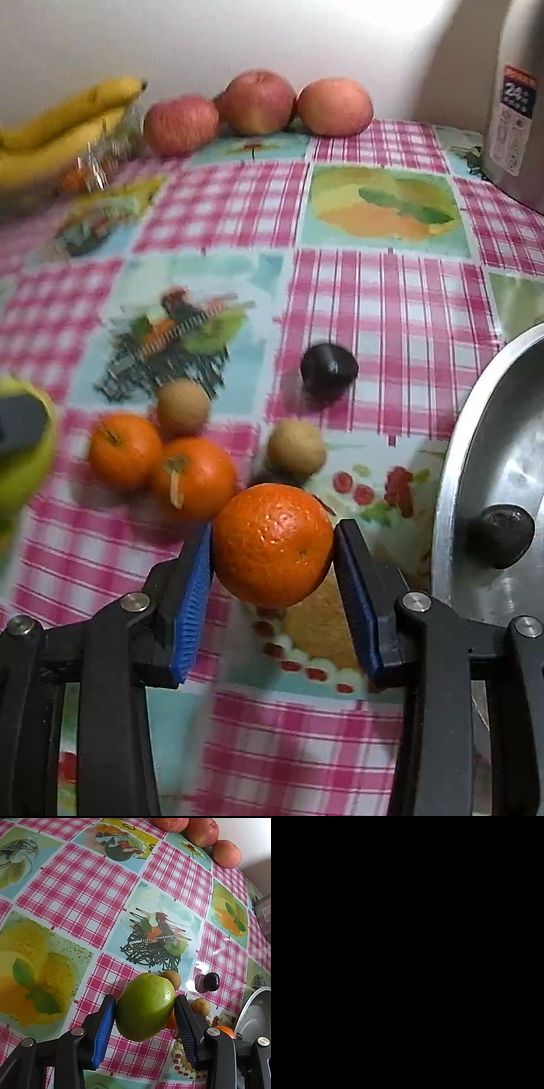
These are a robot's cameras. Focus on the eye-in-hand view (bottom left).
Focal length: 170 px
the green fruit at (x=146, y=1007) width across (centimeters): 3.6
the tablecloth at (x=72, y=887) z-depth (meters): 0.193
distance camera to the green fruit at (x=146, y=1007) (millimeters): 104
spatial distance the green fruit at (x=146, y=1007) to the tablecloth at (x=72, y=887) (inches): 6.7
